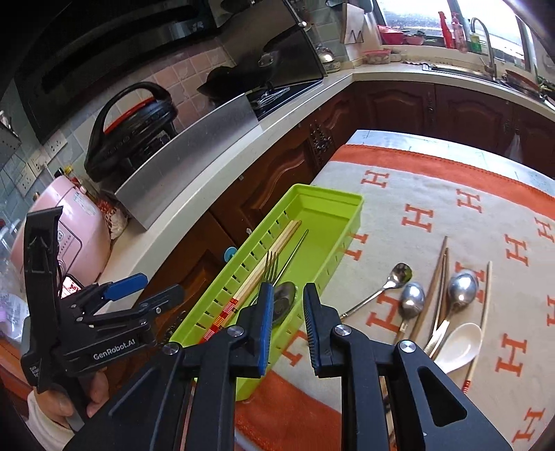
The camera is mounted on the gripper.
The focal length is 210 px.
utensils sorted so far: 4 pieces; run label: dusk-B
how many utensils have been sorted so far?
4 pieces
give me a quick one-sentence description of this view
A black gripper hovers over a kitchen table with a green tray of utensils and more spoons and sticks lying to its right.
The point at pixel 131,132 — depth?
The depth is 328 millimeters.
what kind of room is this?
It's a kitchen with dark wood cabinets and a light countertop.
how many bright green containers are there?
just one
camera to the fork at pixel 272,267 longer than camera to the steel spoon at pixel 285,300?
yes
